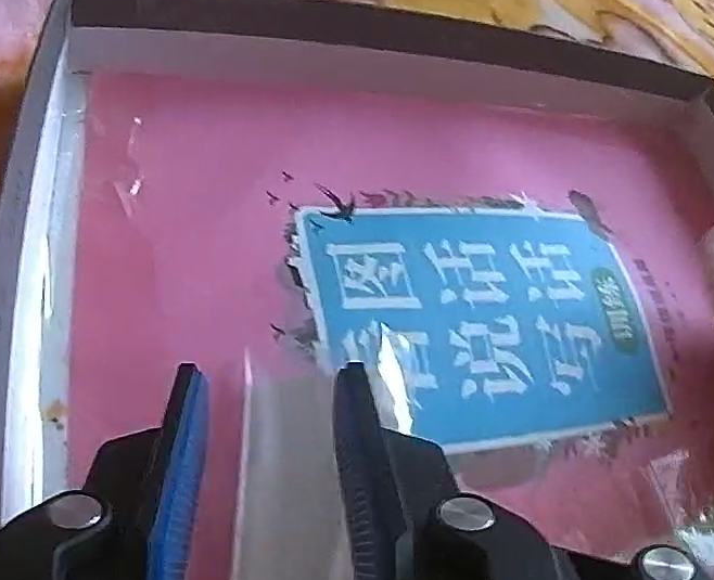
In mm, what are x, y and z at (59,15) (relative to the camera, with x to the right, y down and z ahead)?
(-93, -87, 184)

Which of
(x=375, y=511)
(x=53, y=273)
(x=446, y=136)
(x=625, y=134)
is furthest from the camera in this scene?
(x=625, y=134)

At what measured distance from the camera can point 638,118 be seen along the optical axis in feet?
0.988

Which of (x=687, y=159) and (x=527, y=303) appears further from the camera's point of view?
(x=687, y=159)

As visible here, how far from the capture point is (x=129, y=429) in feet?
0.516

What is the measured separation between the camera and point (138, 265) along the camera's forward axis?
184mm

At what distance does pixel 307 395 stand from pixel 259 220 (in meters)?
0.064

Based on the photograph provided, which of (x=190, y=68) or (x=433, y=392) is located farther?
(x=190, y=68)

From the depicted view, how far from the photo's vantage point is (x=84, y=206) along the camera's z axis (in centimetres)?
18.8

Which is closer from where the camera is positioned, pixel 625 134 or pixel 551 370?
pixel 551 370

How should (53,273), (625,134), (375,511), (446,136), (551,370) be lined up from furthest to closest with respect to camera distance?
(625,134)
(446,136)
(551,370)
(53,273)
(375,511)

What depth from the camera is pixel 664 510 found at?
0.190 metres

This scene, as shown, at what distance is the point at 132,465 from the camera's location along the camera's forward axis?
0.293ft

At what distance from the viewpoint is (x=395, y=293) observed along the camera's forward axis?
0.660 ft

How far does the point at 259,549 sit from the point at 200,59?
16.8 centimetres

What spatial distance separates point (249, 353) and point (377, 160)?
0.093 m

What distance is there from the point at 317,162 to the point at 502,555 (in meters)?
0.174

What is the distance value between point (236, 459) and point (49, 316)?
2.47 inches

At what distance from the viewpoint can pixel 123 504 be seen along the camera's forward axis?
0.266ft

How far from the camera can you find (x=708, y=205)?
0.291 m

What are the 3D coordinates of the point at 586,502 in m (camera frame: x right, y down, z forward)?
(0.069, 0.064, 0.185)

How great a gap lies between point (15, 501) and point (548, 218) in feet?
0.653

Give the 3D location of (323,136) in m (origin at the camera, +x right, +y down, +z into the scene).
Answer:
(-0.011, -0.055, 0.234)
